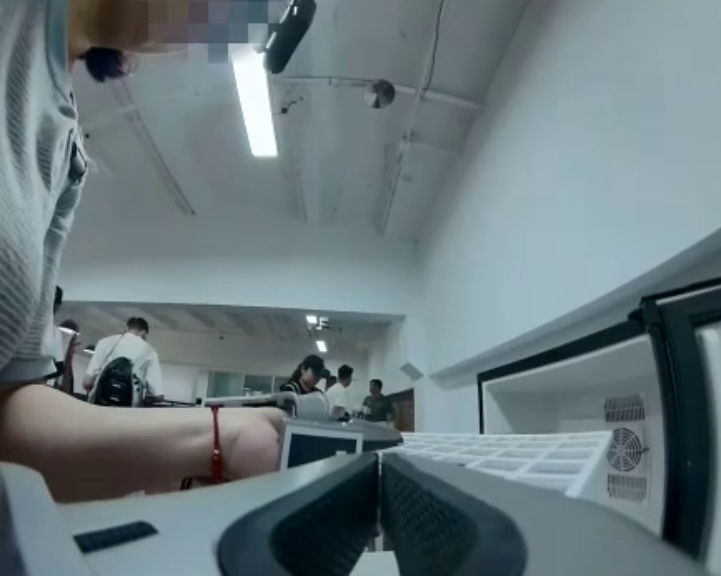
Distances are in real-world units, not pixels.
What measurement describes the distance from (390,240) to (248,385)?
349.6cm

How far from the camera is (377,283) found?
2651mm

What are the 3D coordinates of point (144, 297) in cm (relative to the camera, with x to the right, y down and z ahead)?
(-242.5, 0.5, 240.2)

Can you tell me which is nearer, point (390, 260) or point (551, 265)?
point (551, 265)

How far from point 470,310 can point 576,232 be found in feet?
2.900

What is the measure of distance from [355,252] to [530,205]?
6.312 feet

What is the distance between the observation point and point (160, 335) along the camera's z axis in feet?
14.193

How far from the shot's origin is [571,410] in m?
0.402

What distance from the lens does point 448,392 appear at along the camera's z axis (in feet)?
6.407

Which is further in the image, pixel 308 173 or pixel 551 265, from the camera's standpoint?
pixel 308 173

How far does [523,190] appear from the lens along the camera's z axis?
1.114 metres

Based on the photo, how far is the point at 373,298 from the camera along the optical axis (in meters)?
2.577

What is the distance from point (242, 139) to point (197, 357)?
3.966 meters

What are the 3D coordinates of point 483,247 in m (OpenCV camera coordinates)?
(0.752, -0.270, 1.477)

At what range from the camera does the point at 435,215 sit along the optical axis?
2357 millimetres

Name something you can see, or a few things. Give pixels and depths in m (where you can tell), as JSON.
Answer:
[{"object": "fridge", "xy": [571, 398], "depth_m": 0.411}, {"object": "shelf", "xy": [507, 456]}]

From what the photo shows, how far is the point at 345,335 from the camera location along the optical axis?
437.5 cm

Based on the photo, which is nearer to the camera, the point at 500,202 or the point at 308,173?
the point at 500,202
